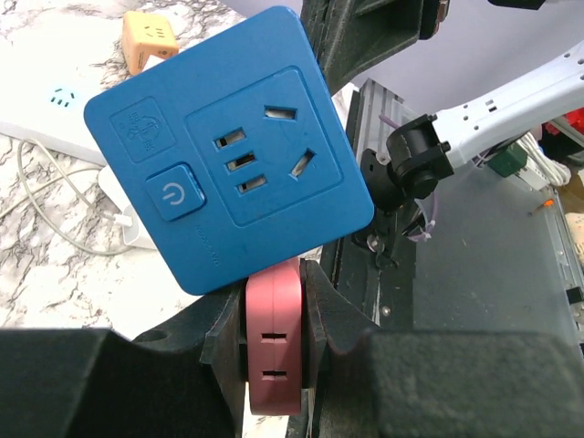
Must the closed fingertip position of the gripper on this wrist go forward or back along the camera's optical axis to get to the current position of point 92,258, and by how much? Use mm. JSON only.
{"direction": "forward", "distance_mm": 194}

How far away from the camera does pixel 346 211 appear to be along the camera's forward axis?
0.097 meters

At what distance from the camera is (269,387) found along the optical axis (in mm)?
106

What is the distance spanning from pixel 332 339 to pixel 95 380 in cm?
4.6

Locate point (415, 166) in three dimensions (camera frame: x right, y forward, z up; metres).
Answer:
(0.151, 0.448, 0.071)

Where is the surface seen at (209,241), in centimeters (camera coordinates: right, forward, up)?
(-2.3, 9.8, -0.5)

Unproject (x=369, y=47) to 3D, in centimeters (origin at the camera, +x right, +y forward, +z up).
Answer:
(3.2, 15.3, 7.5)

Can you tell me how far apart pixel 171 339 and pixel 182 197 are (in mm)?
38

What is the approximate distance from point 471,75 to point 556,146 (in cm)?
82.7

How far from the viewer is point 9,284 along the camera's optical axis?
30.3 centimetres

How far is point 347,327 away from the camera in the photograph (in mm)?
80

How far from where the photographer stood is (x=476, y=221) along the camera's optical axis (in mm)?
679

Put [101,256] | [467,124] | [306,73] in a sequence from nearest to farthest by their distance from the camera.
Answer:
[306,73] < [101,256] < [467,124]

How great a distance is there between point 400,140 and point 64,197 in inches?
15.56

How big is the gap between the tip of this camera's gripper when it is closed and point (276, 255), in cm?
5.0

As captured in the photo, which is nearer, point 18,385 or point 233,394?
point 18,385

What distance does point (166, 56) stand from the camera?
45.4 centimetres

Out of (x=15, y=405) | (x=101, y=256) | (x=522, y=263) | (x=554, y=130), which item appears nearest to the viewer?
(x=15, y=405)

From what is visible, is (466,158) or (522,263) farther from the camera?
(522,263)

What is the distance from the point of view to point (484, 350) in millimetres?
33

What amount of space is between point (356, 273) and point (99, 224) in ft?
1.036

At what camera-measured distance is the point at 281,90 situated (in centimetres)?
9.0

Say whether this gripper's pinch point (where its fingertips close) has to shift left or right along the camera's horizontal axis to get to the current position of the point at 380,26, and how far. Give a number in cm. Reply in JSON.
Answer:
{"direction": "right", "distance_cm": 4.3}

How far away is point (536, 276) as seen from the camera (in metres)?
0.686

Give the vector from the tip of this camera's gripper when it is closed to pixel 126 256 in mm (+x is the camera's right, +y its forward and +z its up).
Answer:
(-163, 209, -15)

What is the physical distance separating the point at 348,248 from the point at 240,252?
1.348ft

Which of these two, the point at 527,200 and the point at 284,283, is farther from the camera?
the point at 527,200
